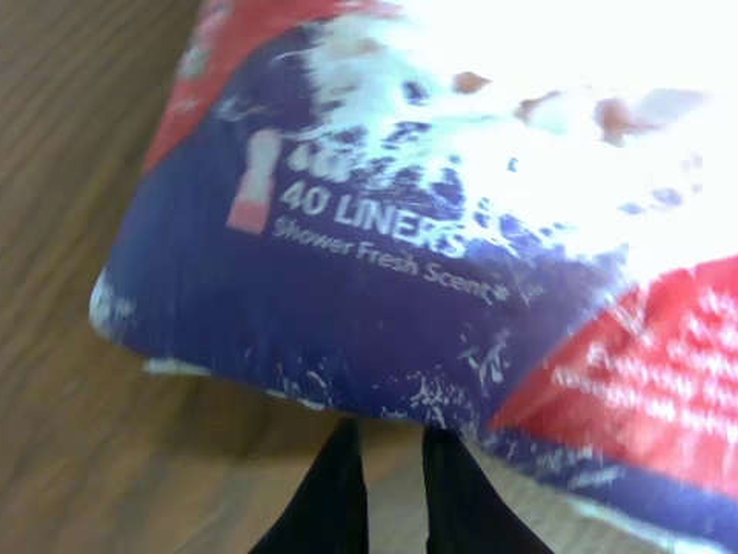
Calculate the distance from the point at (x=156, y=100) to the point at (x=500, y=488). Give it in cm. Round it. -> About 14 centimetres
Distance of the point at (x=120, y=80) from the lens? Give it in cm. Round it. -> About 14 centimetres
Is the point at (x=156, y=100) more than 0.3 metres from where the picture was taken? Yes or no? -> No
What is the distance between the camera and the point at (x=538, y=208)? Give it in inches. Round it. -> About 3 inches
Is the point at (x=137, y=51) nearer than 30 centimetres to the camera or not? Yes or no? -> Yes
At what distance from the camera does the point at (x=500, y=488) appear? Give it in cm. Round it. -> About 13 centimetres
